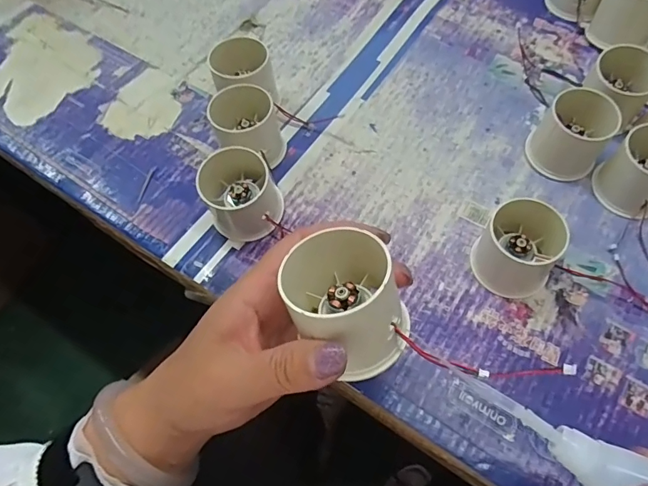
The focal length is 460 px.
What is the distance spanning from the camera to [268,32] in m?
0.47

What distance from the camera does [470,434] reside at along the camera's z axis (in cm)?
28.8

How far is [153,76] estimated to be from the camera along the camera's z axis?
0.45m

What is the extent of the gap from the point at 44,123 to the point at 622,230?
499 mm

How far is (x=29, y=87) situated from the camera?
1.493ft

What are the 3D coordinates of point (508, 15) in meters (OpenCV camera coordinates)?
(0.183, -0.225, 0.449)

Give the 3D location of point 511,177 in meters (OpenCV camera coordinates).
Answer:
(0.155, -0.054, 0.373)

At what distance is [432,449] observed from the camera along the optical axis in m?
0.29

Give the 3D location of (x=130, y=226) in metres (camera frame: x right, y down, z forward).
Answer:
(-0.153, -0.013, 0.376)

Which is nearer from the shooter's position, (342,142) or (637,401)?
(637,401)

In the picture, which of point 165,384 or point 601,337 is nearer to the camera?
point 165,384

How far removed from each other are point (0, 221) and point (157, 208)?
868 mm

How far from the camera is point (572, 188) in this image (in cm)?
36.7

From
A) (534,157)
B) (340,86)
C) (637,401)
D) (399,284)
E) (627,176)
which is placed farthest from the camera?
(340,86)

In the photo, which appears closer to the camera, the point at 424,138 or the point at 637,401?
the point at 637,401

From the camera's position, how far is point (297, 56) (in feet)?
1.48

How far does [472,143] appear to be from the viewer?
0.39 meters

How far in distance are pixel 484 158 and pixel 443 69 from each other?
104 mm

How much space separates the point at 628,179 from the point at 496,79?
0.499 feet

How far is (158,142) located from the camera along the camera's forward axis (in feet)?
1.35

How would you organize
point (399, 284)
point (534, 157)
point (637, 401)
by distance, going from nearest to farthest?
1. point (399, 284)
2. point (637, 401)
3. point (534, 157)

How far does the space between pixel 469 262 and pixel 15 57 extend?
47.6cm

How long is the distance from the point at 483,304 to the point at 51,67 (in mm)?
456
